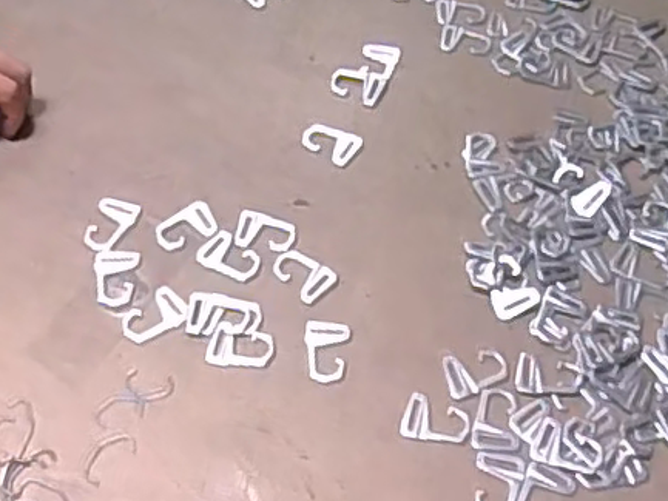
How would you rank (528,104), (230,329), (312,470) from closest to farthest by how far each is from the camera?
1. (312,470)
2. (230,329)
3. (528,104)

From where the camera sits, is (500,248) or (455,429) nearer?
(455,429)

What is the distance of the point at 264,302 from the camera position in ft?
1.989

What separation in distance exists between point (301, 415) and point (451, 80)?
0.314 metres

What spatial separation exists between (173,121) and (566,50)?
0.330 metres

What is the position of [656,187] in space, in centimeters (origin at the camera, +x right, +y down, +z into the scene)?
(24.1, -4.7, 65.7)

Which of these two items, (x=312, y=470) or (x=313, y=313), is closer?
(x=312, y=470)

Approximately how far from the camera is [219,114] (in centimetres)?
70.4

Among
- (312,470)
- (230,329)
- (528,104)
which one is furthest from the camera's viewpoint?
(528,104)

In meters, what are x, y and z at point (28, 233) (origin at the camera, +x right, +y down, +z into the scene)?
(-0.215, -0.012, 0.635)

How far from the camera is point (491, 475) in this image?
21.18 inches

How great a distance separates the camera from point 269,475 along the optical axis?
536 mm

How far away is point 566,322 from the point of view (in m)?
0.593

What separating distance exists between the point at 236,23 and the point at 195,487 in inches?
16.07

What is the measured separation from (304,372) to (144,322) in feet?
0.371

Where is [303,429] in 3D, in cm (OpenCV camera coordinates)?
(-1.9, 11.1, 55.3)

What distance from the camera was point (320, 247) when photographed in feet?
2.070

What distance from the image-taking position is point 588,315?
0.596 m

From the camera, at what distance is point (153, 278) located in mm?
616

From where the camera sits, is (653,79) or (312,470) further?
(653,79)

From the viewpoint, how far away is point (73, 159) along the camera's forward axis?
0.678m

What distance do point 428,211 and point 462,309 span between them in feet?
0.275

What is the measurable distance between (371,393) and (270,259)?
4.84 inches
